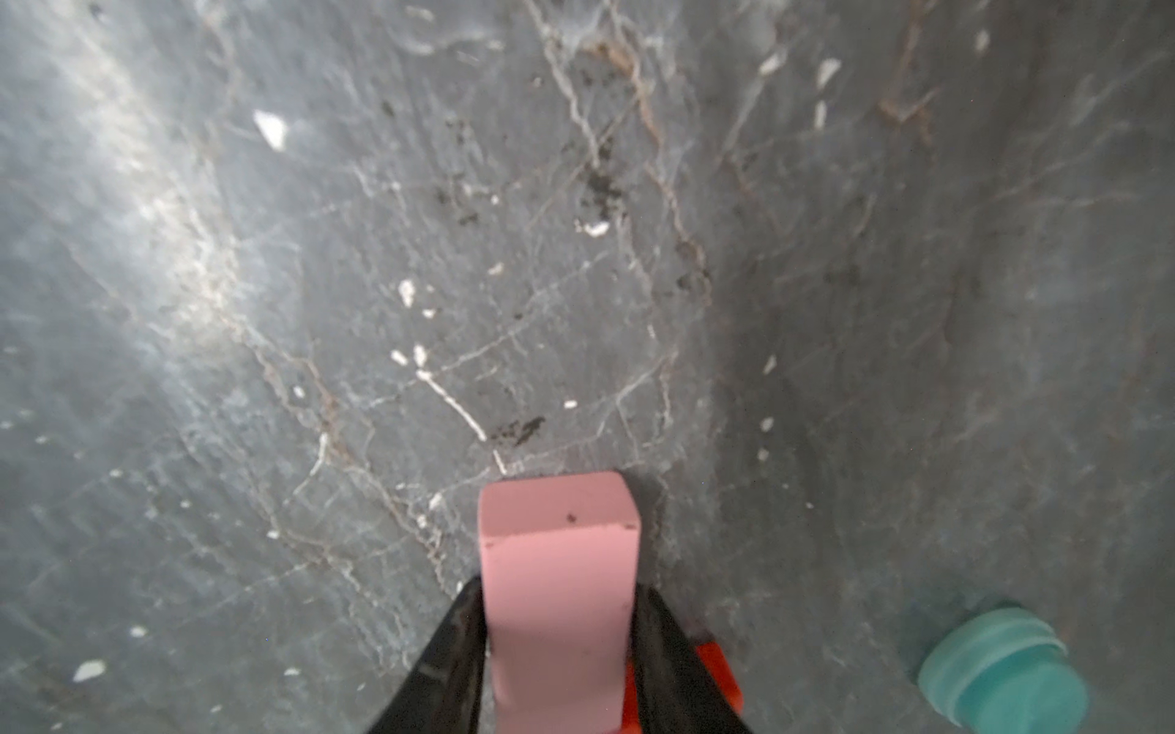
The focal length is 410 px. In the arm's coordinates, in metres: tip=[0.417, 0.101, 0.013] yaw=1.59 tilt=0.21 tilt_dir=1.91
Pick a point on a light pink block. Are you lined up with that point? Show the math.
Light pink block: at (559, 553)
Spot straight below the gripper: (568, 603)
Gap right in the image: about -0.004 m
Gap up in the image: about 0.024 m
Image right, in the arm's axes = (cos(yaw), sin(yaw)) = (cos(1.59), sin(1.59)) = (-0.019, 1.000)
Image up, in the arm's axes = (-sin(yaw), cos(yaw)) = (-1.000, -0.019)
Move = gap right * image right + gap up * image up = -0.004 * (-0.019, 1.000) + 0.024 * (-1.000, -0.019) = (-0.024, -0.004) m
Goal = tip + move = (0.417, 0.101) + (-0.024, -0.004) = (0.393, 0.097) m
Distance to move = sqrt((-0.024)^2 + (-0.004)^2) = 0.024 m
Lined up (within 0.02 m)? 0.024 >= 0.02, so no
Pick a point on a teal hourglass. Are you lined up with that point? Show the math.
Teal hourglass: at (998, 660)
Spot straight below the gripper: (568, 603)
Gap right in the image: about 0.130 m
Gap up in the image: about -0.040 m
Image right, in the arm's axes = (cos(yaw), sin(yaw)) = (cos(1.59), sin(1.59)) = (-0.019, 1.000)
Image up, in the arm's axes = (-sin(yaw), cos(yaw)) = (-1.000, -0.019)
Move = gap right * image right + gap up * image up = 0.130 * (-0.019, 1.000) + (-0.040) * (-1.000, -0.019) = (0.038, 0.131) m
Goal = tip + move = (0.417, 0.101) + (0.038, 0.131) = (0.455, 0.232) m
Distance to move = sqrt(0.038^2 + 0.131^2) = 0.136 m
Lined up (within 0.02 m)? 0.136 >= 0.02, so no
